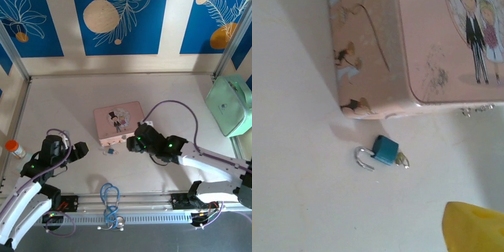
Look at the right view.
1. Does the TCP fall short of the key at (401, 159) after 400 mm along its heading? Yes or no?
No
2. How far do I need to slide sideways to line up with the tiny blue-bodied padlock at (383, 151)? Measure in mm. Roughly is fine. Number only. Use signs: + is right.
+37
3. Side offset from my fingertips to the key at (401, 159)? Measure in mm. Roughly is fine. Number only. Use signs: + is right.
+63
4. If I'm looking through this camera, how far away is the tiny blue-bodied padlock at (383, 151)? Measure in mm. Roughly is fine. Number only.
246
